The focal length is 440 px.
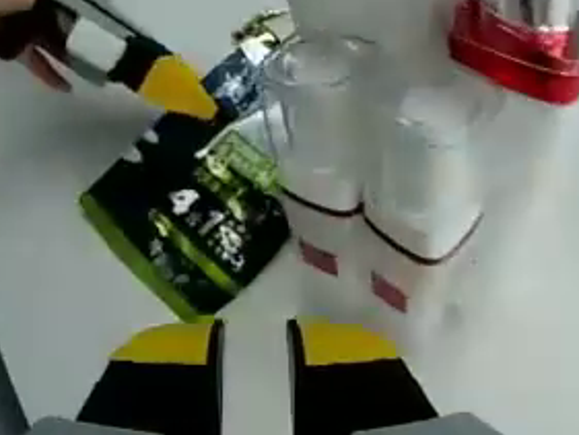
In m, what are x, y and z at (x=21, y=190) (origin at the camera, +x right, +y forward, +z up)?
(-0.190, 0.271, 0.011)

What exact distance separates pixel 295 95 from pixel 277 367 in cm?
12.2

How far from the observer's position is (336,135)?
0.108 m

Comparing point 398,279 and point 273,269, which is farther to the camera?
point 273,269

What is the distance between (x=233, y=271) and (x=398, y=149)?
0.430ft

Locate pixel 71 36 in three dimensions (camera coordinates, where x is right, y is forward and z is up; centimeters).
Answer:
(-12.1, 20.3, 9.6)

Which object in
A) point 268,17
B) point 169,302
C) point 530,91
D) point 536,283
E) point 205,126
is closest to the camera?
point 530,91

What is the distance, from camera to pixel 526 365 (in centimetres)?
15.8

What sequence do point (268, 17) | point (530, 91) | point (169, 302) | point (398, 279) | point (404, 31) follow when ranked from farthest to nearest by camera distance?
1. point (268, 17)
2. point (169, 302)
3. point (398, 279)
4. point (404, 31)
5. point (530, 91)

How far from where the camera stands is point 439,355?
17.0cm

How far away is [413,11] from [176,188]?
16.6 cm

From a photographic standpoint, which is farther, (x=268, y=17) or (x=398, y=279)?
(x=268, y=17)

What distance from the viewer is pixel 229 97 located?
0.836ft

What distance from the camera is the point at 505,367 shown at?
16.0cm

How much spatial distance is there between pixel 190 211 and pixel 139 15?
0.308 m

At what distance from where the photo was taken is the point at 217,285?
8.11 inches

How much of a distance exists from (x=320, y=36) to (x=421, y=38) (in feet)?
0.101

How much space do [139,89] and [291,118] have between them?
0.153 m

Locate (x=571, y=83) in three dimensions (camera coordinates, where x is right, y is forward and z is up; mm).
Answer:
(64, 80, 26)

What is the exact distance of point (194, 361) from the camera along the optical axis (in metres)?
0.093

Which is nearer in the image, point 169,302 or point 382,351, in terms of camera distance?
point 382,351

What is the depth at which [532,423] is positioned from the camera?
143 millimetres

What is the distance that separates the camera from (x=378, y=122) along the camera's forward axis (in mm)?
98
